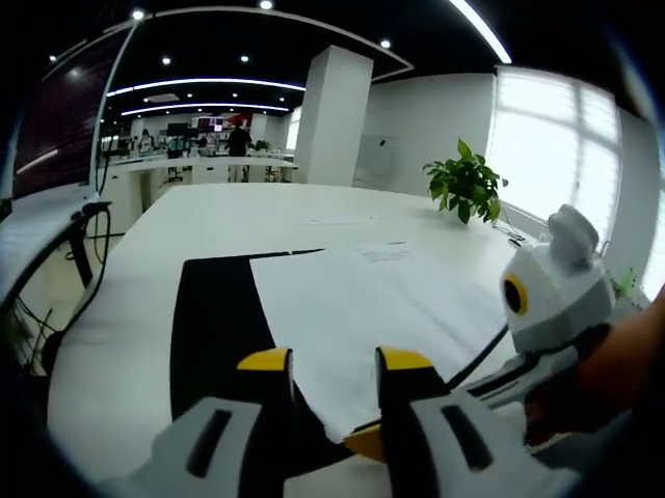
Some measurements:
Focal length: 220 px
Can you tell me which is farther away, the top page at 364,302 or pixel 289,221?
pixel 289,221
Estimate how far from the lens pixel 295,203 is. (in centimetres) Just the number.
70.0
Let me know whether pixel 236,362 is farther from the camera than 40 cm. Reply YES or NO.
NO
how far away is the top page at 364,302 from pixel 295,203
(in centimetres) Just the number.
50.6
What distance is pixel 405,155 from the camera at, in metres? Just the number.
3.035
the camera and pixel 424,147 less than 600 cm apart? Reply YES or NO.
YES
